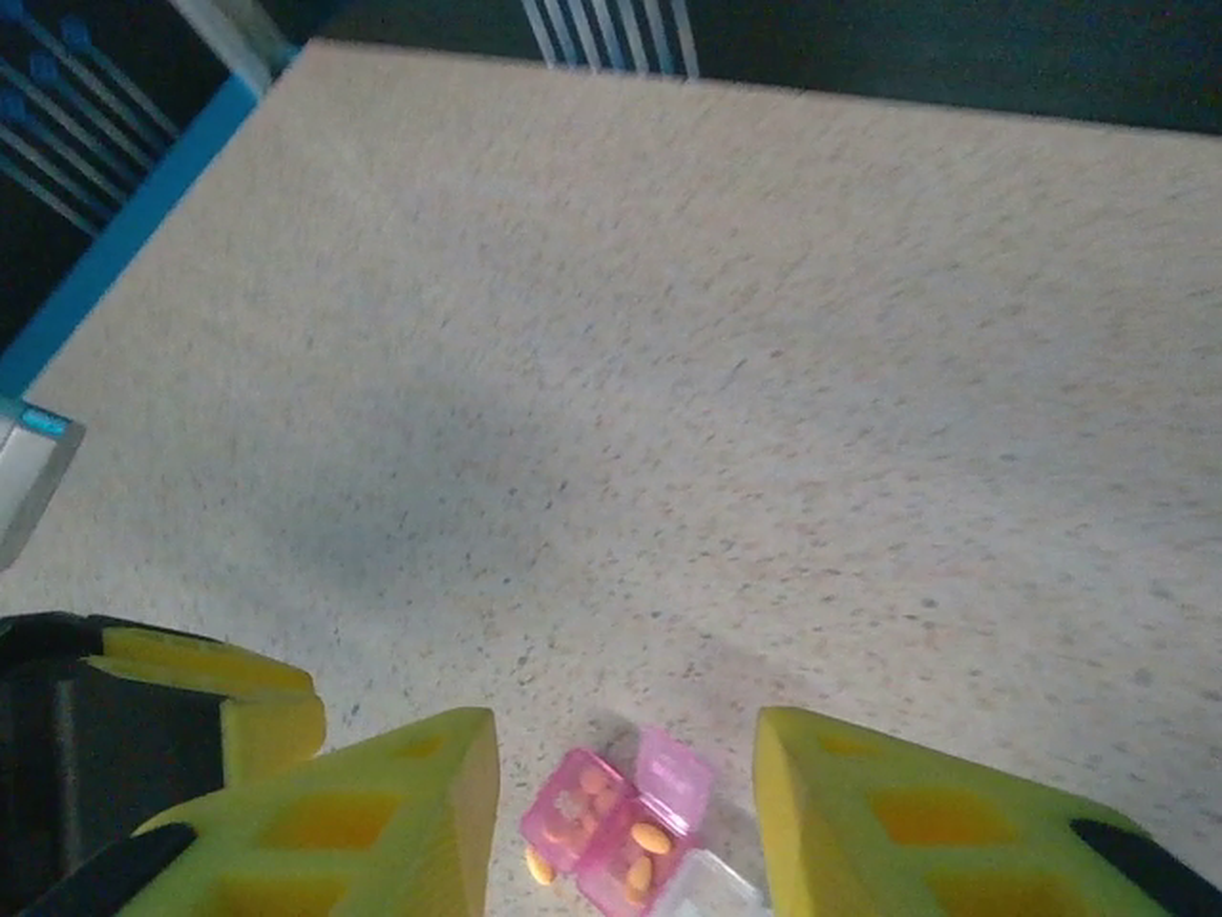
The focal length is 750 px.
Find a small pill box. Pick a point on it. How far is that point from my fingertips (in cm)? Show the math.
Where the fingertips would meet: pixel (624, 743), depth ≈ 9.3 cm
Small pill box: pixel (579, 822), depth ≈ 27.4 cm
Forward = object depth − fingertip depth = 27.4 − 9.3 = 18.1 cm
Right of the fingertips ≈ -1.4 cm
Down from the fingertips ≈ 9.6 cm
Straight-line distance = √(forward² + right² + down²) = √(18.1² + (-1.4)² + 9.6²) = 20.5 cm
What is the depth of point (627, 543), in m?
0.340
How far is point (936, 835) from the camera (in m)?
0.071
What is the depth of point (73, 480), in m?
0.478
